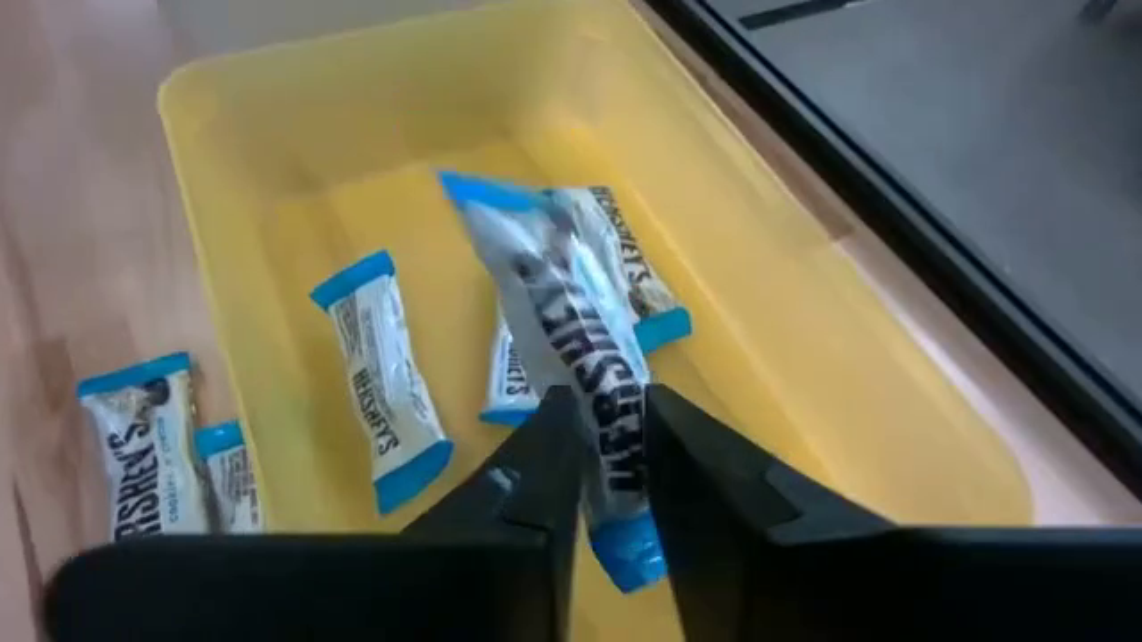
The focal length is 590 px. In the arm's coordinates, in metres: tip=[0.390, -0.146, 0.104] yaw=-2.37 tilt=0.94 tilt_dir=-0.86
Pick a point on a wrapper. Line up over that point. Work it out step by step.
Wrapper: at (612, 419)
Where the gripper would land: (622, 417)
Gap right in the image ≈ -0.002 m
Gap up in the image ≈ -0.001 m
Image right, in the arm's axes = (cos(yaw), sin(yaw)) = (cos(-2.37), sin(-2.37)) = (-0.717, -0.697)
Image up, in the arm's axes = (-sin(yaw), cos(yaw)) = (0.697, -0.717)
Move = gap right · image right + gap up · image up = -0.002 · (-0.717, -0.697) + (-0.001) · (0.697, -0.717) = (0.001, 0.002) m
Target = tip + move = (0.390, -0.146) + (0.001, 0.002) = (0.391, -0.144) m
Length of the move = √(0.001² + 0.002²) = 0.002 m
Lined up before moving (within 0.02 m)? 0.002 < 0.02, so yes
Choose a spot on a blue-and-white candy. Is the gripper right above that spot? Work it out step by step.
Blue-and-white candy: at (555, 284)
Where the gripper would land: (622, 417)
Gap right in the image ≈ -0.013 m
Gap up in the image ≈ 0.030 m
Image right, in the arm's axes = (cos(yaw), sin(yaw)) = (cos(-2.37), sin(-2.37)) = (-0.717, -0.697)
Image up, in the arm's axes = (-sin(yaw), cos(yaw)) = (0.697, -0.717)
Move = gap right · image right + gap up · image up = -0.013 · (-0.717, -0.697) + 0.030 · (0.697, -0.717) = (0.030, -0.012) m
Target = tip + move = (0.390, -0.146) + (0.030, -0.012) = (0.420, -0.158) m
Length of the move = √(0.030² + (-0.012)²) = 0.032 m
Lined up (within 0.02 m)? 0.032 ≥ 0.02, so no
